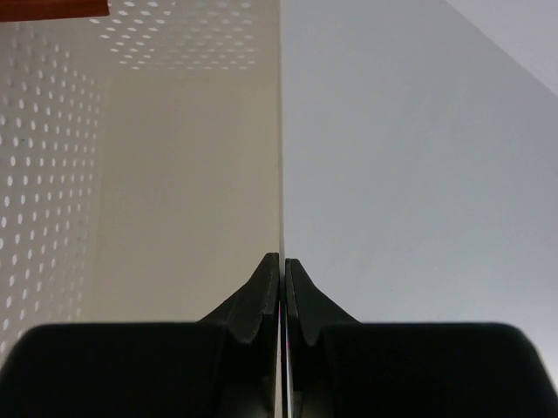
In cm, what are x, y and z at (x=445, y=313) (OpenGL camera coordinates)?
(27.7, -17.5, -59.2)

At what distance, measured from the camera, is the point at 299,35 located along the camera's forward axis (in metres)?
0.687

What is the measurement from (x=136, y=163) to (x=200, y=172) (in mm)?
47

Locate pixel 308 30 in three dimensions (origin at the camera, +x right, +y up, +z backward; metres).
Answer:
(0.046, 0.371, -0.690)

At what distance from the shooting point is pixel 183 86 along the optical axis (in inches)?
10.29

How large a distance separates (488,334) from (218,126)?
0.821 feet

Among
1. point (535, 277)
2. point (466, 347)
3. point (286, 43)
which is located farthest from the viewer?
point (286, 43)

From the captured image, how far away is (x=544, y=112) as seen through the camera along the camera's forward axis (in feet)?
2.015

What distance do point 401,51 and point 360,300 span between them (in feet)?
1.707

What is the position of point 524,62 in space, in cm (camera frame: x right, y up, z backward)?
(46.4, 29.4, -65.9)

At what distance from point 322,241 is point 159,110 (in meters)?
0.488

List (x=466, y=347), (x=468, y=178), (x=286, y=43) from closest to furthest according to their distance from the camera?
(x=466, y=347) < (x=468, y=178) < (x=286, y=43)

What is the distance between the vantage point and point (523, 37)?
633 millimetres

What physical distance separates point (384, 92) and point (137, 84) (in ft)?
1.886

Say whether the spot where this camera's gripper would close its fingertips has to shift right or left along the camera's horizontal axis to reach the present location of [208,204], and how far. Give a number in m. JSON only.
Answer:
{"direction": "left", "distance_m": 0.054}

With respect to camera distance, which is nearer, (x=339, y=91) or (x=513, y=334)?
(x=513, y=334)

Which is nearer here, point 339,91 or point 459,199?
point 459,199

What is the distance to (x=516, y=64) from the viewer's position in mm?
651

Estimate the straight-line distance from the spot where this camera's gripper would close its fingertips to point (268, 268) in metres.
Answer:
0.028

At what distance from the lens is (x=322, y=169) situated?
723mm

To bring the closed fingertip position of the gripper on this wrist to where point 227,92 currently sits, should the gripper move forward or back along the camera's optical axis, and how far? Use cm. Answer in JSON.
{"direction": "forward", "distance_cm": 11.4}

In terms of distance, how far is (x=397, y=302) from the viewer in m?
0.623

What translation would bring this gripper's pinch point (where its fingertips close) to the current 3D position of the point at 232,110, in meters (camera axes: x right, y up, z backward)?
(-0.038, 0.101, -0.113)

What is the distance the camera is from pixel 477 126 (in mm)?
642

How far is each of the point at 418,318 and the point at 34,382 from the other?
2.137 ft

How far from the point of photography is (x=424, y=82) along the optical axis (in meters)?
0.693

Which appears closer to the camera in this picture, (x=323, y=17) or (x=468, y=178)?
(x=468, y=178)
